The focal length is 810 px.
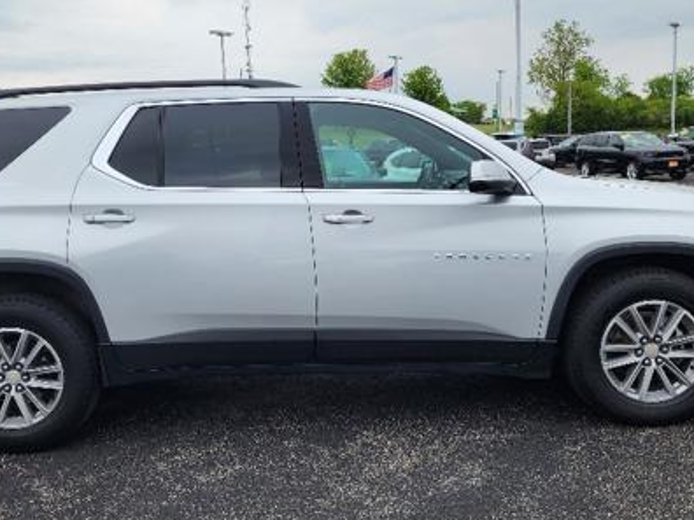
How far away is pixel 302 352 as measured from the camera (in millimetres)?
4100

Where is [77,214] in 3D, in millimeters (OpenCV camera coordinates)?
(-1327, -225, 4017)

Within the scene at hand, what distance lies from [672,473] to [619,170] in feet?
79.3

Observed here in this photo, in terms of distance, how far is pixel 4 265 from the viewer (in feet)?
13.2

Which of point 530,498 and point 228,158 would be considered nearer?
point 530,498

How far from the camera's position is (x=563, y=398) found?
187 inches

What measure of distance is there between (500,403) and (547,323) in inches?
31.2

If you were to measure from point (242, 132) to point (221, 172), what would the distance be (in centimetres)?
24

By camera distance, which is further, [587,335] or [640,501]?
[587,335]

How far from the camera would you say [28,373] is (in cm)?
412

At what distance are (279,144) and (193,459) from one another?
5.32 ft

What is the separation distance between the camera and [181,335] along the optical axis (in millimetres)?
4059

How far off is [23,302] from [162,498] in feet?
4.18

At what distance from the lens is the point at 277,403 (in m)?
4.82

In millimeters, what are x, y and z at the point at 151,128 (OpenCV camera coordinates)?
(-999, -673, 4160)

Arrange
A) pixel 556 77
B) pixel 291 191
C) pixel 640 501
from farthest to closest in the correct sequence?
1. pixel 556 77
2. pixel 291 191
3. pixel 640 501

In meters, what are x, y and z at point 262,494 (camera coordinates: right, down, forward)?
(-0.37, 1.03, 3.58)

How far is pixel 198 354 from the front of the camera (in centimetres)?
409

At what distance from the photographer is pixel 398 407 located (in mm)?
4694

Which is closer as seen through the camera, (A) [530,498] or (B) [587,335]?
(A) [530,498]

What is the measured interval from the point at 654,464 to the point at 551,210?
50.7 inches

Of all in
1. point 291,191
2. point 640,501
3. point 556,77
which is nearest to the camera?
point 640,501

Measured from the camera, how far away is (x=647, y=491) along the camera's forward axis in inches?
138
